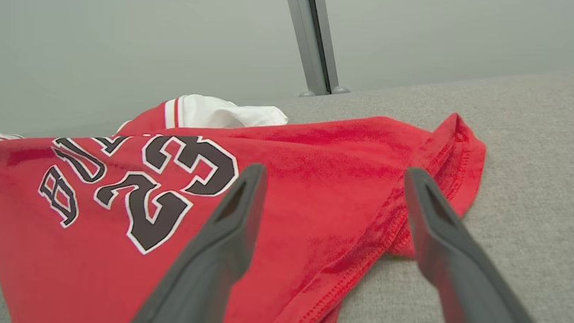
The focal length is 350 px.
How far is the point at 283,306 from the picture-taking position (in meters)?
0.172

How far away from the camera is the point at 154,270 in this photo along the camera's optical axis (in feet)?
0.719

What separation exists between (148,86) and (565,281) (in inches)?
31.82

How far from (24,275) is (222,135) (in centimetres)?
15.8

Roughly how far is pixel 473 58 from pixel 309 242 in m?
0.573

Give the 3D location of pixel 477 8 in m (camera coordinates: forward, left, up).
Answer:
(0.549, -0.321, 0.261)

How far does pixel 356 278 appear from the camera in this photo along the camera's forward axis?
176mm

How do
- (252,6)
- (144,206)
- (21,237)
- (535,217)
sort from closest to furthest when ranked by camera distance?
(535,217) < (144,206) < (21,237) < (252,6)

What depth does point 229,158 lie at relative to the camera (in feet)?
0.850

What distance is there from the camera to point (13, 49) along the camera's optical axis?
82.3 centimetres

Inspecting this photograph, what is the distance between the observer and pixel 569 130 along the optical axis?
0.798 ft

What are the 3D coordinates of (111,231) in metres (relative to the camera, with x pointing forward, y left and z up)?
(0.253, 0.116, -0.047)

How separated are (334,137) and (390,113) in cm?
10.3

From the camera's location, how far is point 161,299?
67mm

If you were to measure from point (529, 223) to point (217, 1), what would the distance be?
0.628 m

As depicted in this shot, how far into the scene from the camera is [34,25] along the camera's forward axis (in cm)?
77.5

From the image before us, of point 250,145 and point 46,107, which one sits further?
point 46,107

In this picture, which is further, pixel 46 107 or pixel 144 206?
pixel 46 107

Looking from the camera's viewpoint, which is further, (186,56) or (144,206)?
(186,56)

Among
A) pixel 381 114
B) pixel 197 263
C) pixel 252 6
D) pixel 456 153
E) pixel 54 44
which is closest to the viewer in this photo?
pixel 197 263

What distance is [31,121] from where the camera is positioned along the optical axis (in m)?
0.947

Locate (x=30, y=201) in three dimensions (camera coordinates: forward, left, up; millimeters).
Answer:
(305, 203, -32)

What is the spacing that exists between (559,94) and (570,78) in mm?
50
